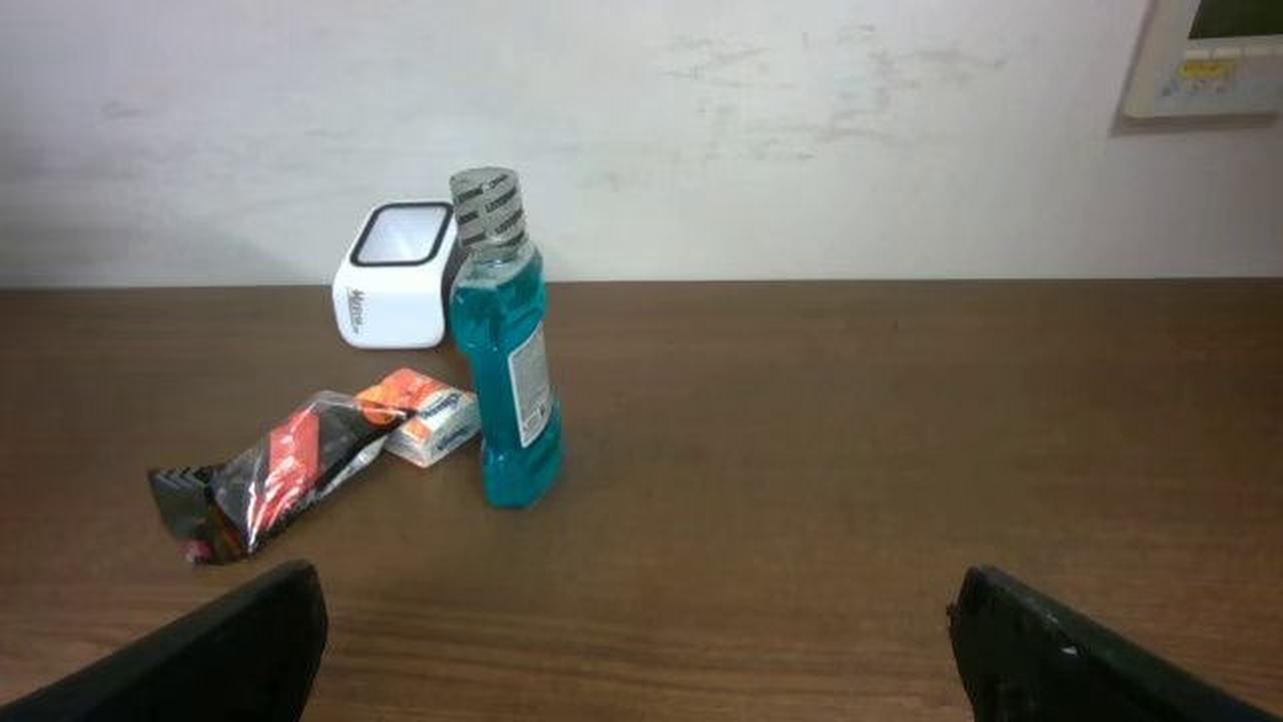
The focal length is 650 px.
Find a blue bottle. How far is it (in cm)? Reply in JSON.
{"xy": [496, 299], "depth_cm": 29.7}
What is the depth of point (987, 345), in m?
0.492
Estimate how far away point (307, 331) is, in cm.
57.3
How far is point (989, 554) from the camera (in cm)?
31.4
